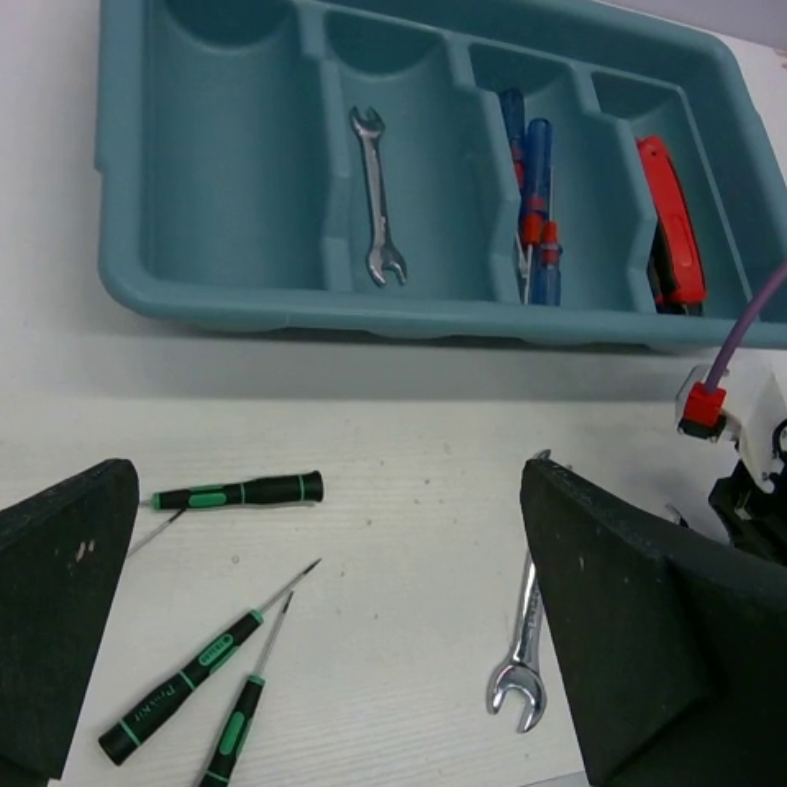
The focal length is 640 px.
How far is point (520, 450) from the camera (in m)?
0.456
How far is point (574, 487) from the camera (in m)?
0.119
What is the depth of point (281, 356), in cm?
41.8
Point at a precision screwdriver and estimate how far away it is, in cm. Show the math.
Location: (153, 712)
Endpoints: (106, 754), (319, 559)
Span in the image = √((319 − 106)² + (754 − 559)²) = 289 px
Actual span ≈ 14.6 cm
Depth = focal length × actual span ÷ span in the image = 640 × 14.6 ÷ 289 = 32.3 cm
